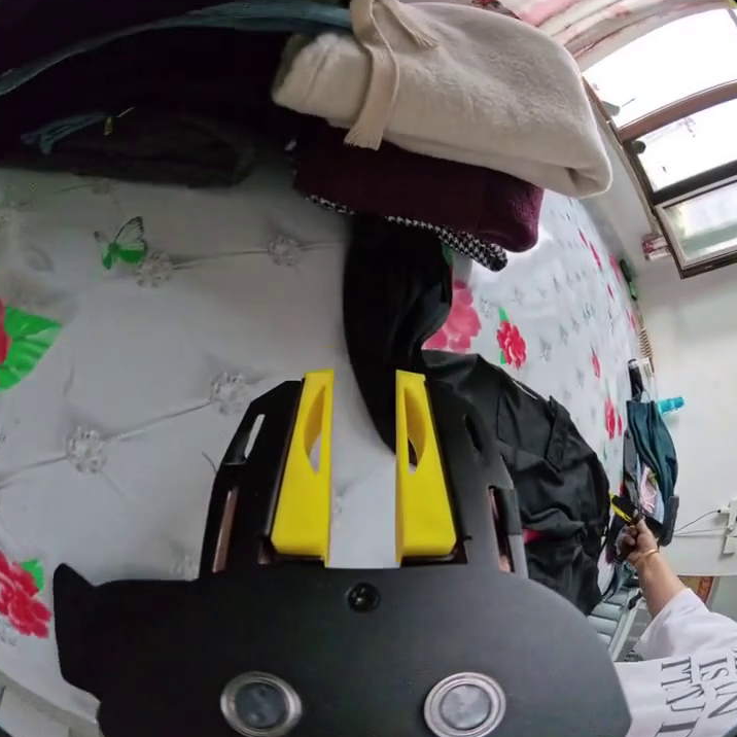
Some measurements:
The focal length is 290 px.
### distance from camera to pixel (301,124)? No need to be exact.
~0.19 meters

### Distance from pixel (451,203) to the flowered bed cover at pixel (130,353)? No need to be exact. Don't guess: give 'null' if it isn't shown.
~0.30 meters

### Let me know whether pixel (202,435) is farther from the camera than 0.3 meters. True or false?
false

